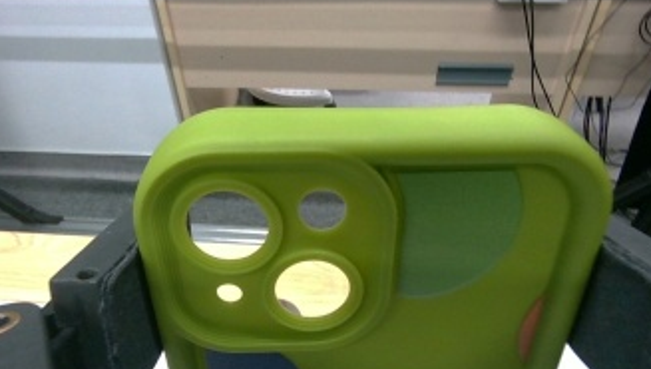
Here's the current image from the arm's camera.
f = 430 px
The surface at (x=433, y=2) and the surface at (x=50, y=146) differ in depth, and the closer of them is the surface at (x=433, y=2).
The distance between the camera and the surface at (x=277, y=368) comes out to 0.08 meters.
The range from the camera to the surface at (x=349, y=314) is 0.07 meters.
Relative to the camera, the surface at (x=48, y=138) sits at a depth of 1.51 meters.
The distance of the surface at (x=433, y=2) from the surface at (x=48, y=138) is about 1.35 meters.
